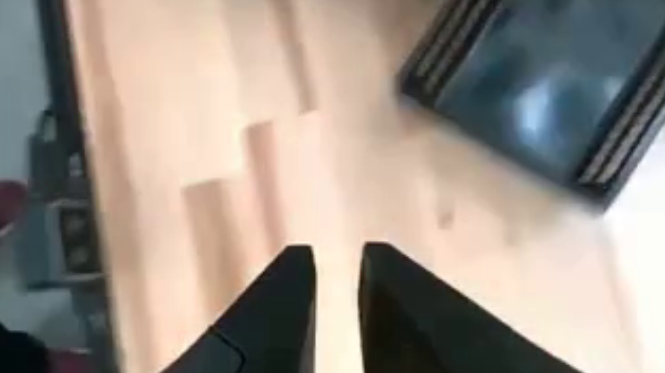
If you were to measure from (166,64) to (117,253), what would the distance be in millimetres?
116

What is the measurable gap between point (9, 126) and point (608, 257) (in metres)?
1.298

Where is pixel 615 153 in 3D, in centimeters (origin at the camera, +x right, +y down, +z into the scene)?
(14.2, -1.7, 36.2)

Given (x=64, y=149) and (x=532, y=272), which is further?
(x=64, y=149)

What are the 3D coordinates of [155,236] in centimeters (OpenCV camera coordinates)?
(-10.3, 2.9, 39.6)

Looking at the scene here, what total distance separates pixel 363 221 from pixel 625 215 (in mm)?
132

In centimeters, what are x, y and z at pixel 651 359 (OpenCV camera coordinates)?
(15.4, 8.4, 35.3)

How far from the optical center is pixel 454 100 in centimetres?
37.9

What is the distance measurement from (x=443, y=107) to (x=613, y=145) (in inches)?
3.43

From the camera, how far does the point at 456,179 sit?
375mm

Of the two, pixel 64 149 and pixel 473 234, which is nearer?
pixel 473 234

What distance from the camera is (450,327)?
78 mm

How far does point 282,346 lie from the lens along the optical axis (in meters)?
0.072

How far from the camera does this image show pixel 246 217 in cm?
38.9

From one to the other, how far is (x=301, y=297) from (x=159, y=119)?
1.106 ft

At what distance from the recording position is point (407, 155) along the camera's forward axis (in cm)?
38.0

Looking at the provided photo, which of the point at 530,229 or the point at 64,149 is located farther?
the point at 64,149

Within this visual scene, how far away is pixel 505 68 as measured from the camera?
37.7 cm

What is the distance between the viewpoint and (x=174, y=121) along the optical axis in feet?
1.318

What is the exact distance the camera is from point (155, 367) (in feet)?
1.272

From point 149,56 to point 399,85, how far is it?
0.154 metres
